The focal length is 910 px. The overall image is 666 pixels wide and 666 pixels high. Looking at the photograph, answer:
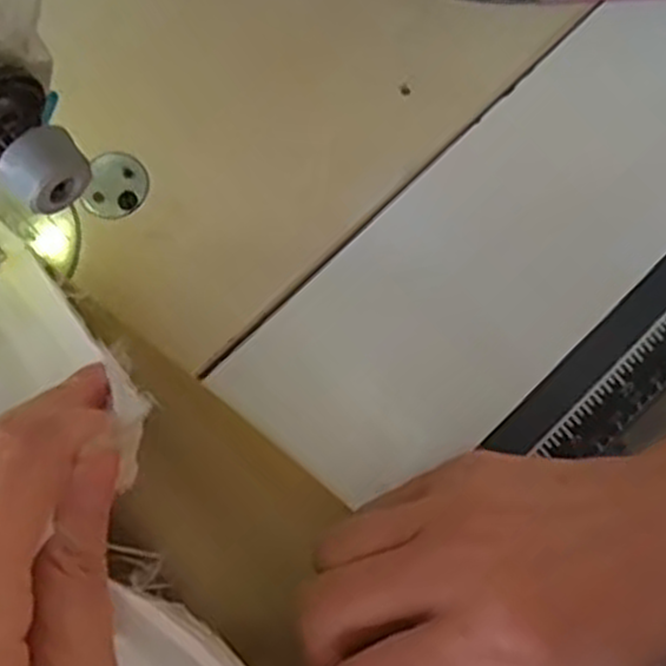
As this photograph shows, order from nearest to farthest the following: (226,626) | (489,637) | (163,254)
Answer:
(489,637)
(226,626)
(163,254)

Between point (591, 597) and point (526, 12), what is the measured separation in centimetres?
21.1

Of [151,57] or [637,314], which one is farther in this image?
[151,57]

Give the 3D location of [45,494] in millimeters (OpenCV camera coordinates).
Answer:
(-61, 34, 195)

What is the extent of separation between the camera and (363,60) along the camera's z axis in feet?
1.10

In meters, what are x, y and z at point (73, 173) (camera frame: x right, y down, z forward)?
(-0.056, -0.034, 0.197)

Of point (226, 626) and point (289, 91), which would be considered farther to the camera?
point (289, 91)

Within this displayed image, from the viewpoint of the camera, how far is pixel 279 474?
29.9 centimetres

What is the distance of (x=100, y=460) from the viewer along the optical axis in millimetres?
210

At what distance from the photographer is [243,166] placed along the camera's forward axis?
1.064 feet

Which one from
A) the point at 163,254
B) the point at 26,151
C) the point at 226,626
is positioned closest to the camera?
the point at 26,151

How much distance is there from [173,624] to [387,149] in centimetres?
17.9

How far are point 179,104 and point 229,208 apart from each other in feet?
0.15

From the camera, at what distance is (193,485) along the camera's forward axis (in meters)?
0.30

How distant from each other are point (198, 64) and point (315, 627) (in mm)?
205

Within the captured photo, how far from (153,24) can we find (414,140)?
0.354 feet

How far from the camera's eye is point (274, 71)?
0.33 m

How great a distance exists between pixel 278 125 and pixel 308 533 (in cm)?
14.5

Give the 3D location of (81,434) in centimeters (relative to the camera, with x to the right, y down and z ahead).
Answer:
(-5.7, 2.3, 20.9)

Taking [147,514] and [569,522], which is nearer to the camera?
[569,522]

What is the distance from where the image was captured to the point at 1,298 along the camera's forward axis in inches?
11.90

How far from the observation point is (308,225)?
0.32 meters

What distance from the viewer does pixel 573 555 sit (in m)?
0.23
